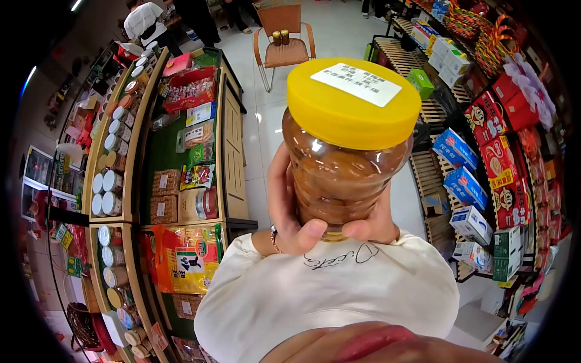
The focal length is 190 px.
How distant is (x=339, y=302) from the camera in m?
0.20

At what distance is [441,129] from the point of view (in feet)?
3.71

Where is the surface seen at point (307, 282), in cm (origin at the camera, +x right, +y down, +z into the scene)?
(1.9, 14.6, 24.2)

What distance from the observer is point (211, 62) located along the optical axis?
50.56 inches

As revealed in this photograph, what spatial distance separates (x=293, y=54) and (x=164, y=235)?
1.77 m

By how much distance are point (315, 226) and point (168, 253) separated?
100.4 cm

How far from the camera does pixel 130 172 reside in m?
0.59

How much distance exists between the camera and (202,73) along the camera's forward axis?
3.635 ft

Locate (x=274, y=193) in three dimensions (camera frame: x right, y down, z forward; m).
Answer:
(-0.020, 0.011, 0.176)

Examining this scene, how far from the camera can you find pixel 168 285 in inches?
29.00

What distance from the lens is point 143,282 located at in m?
0.52

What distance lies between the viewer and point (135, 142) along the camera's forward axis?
0.62 m

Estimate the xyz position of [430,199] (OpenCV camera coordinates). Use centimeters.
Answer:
(111.8, 14.4, 122.2)

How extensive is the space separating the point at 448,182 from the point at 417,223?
61.8 centimetres

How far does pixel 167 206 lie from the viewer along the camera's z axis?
89.0cm
